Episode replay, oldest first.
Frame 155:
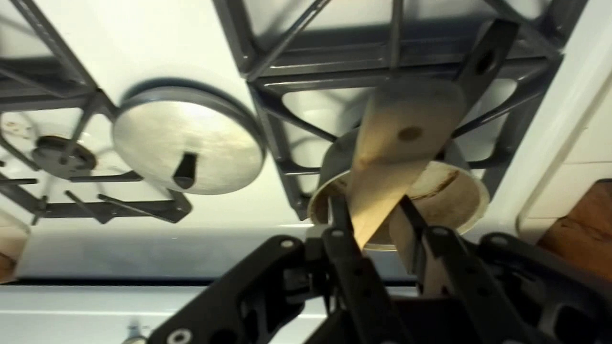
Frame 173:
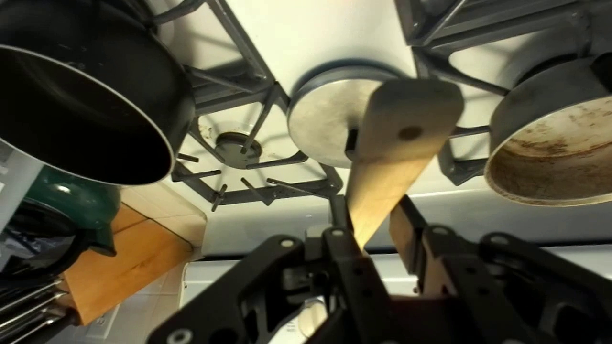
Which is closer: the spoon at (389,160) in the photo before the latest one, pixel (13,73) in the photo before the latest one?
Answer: spoon at (389,160) in the photo before the latest one
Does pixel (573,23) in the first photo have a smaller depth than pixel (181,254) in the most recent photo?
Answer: yes
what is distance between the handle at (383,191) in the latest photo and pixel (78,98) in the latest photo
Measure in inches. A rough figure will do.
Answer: 16
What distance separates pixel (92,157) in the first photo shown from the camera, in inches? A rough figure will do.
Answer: 18
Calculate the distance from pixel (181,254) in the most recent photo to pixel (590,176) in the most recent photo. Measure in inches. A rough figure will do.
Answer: 30
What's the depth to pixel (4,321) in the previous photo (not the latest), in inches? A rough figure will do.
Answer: 20
